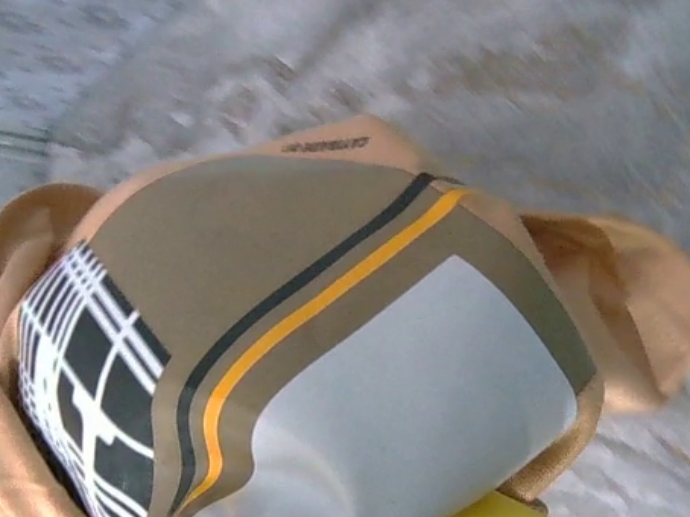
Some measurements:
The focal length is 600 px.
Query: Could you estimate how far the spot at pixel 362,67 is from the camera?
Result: 41.3 cm
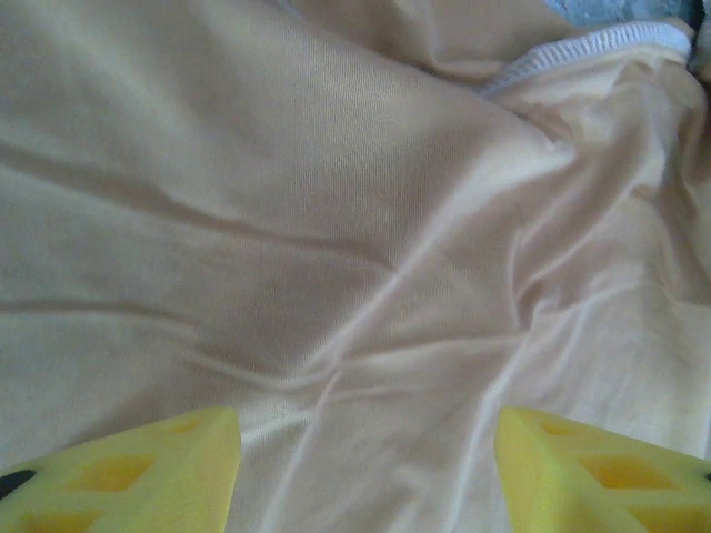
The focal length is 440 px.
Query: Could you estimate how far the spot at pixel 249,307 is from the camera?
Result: 12.2 cm
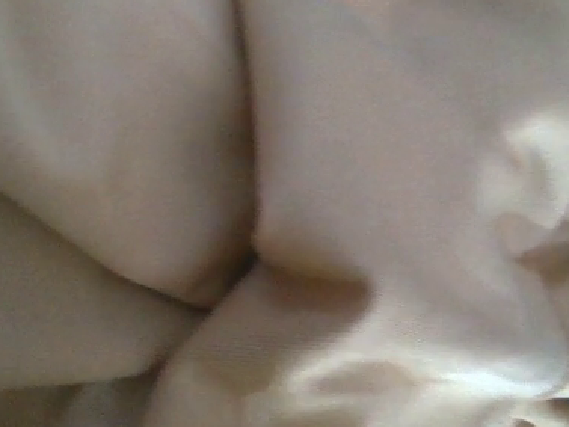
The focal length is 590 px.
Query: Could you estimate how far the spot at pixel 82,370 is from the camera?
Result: 10.3 cm
